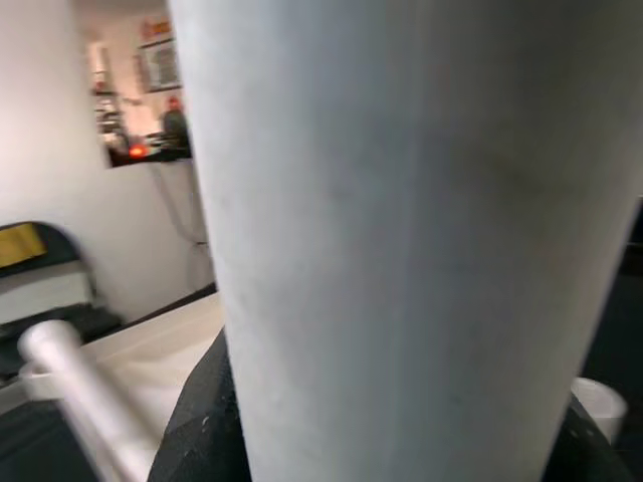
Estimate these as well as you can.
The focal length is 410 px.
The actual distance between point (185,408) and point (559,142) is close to 67 mm.
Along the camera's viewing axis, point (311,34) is 41 mm out.
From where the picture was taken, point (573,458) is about 63 mm away.
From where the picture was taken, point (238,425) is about 64 mm away.
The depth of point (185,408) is 67 mm.
